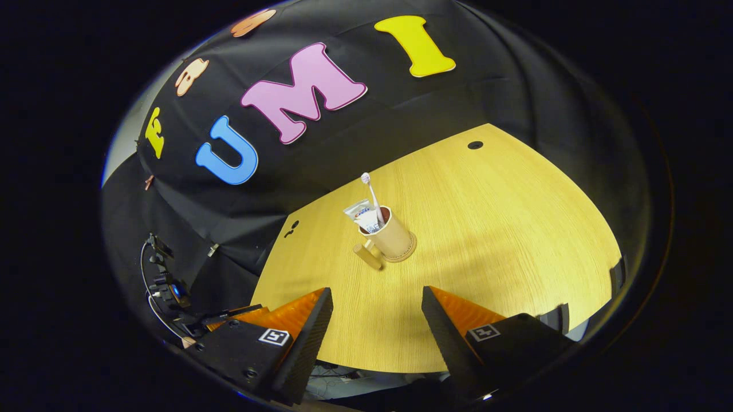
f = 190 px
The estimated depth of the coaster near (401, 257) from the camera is 373mm.
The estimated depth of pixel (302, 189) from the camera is 782mm.
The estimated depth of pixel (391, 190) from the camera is 578mm.
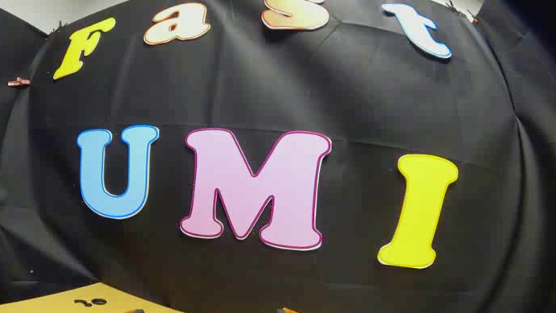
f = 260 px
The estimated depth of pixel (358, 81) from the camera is 620mm.
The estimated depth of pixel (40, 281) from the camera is 570mm.
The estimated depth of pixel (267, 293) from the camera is 578mm.
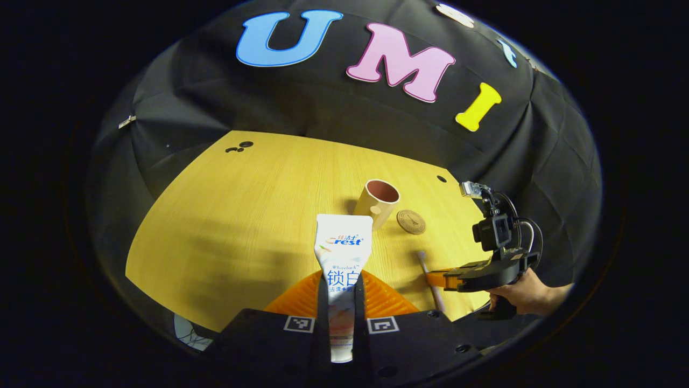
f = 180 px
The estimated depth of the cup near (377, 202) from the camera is 323mm.
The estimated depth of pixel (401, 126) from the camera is 613mm.
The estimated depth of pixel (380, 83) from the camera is 454mm.
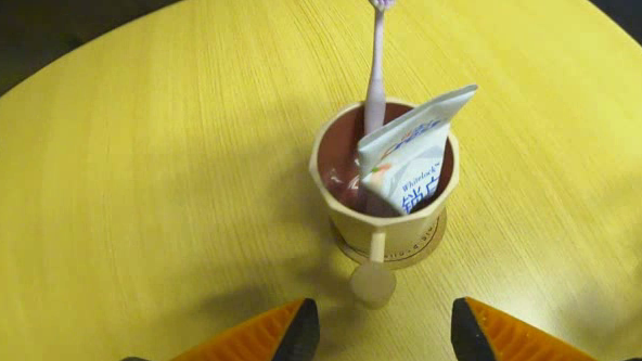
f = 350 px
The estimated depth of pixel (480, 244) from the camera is 251mm.
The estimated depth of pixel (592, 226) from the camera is 238mm.
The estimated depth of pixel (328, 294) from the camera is 253mm.
